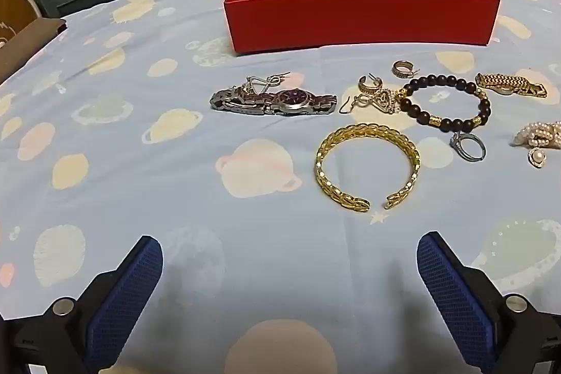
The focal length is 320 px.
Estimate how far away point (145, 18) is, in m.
0.354
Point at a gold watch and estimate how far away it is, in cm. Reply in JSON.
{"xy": [510, 85], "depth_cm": 20.3}
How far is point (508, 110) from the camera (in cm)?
19.3
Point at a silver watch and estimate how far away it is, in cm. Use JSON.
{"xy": [273, 100], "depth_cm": 21.4}
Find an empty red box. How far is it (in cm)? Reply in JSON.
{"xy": [361, 18], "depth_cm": 23.7}
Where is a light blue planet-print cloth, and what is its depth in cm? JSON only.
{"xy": [135, 165], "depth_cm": 19.3}
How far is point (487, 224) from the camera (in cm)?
14.1
